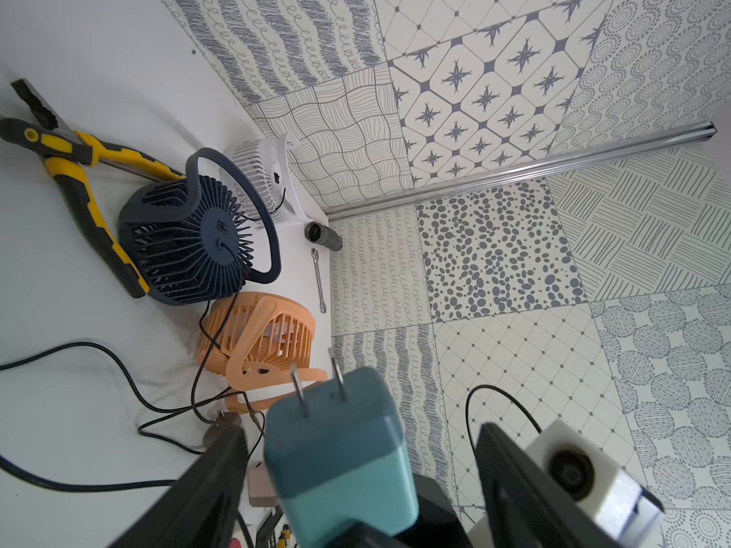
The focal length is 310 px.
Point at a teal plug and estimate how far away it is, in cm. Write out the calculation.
Pixel: (336, 453)
Opposite edges: (269, 472), (404, 442)
Size in pixels = √((404 − 269)² + (472 − 442)²) = 138 px
Actual size ≈ 3.9 cm
Depth = focal length × actual size / size in pixels = 310 × 3.9 / 138 = 8.8 cm
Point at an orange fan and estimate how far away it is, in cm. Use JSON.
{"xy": [266, 337], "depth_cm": 33.7}
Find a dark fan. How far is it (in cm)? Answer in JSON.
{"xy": [183, 236], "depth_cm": 29.3}
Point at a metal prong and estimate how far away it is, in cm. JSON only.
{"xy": [299, 391], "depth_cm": 10.0}
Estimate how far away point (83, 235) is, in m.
0.264
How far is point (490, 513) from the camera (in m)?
0.088
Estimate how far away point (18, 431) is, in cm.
20.8
